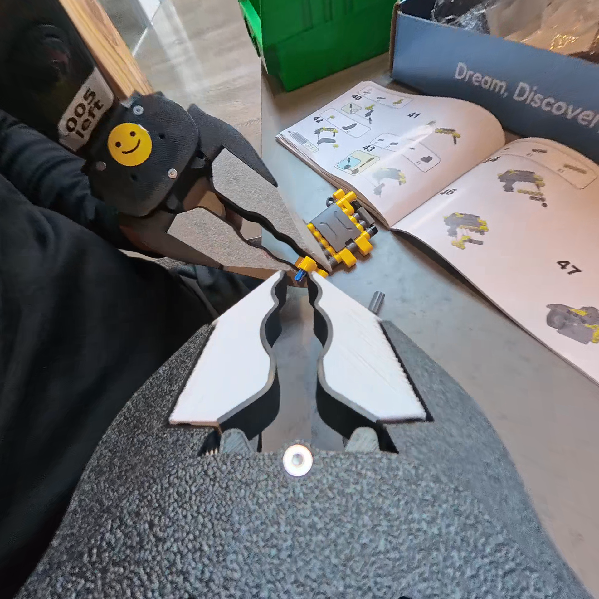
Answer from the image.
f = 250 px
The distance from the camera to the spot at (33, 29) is 0.085 meters.
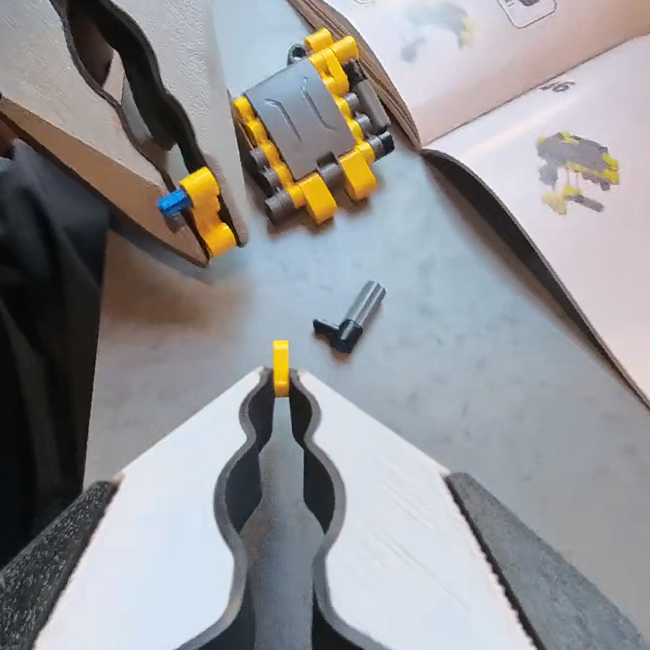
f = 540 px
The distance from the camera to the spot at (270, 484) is 0.154 meters.
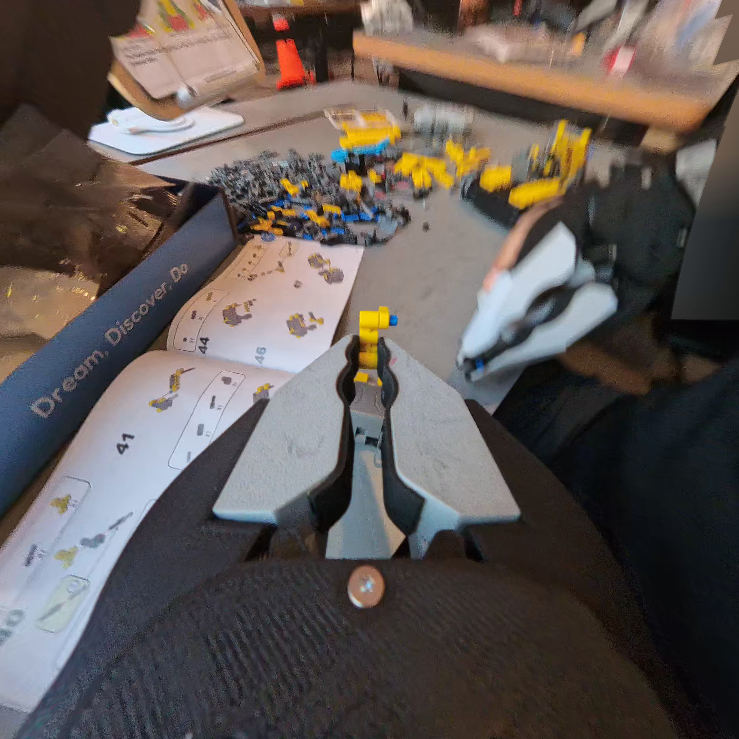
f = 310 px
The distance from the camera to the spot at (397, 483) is 0.071 meters.
